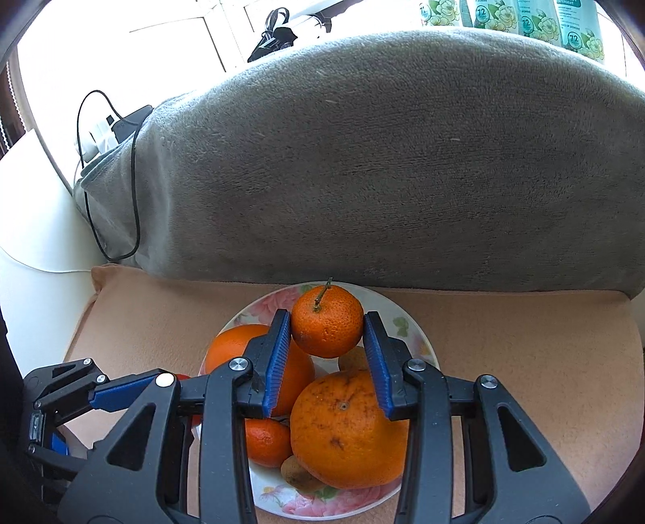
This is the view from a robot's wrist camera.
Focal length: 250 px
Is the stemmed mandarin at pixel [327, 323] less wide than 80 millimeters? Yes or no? yes
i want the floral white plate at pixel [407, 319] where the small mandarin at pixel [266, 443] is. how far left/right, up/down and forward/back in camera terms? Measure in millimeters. 90 millimeters to the left, 71 millimeters down, 41 millimeters back
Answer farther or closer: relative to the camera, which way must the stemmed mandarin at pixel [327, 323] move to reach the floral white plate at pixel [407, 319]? farther
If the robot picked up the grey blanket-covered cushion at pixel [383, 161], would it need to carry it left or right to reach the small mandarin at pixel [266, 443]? left
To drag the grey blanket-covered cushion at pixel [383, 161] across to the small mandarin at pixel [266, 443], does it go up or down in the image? down
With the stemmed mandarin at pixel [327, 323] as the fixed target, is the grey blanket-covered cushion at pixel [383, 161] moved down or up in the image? down
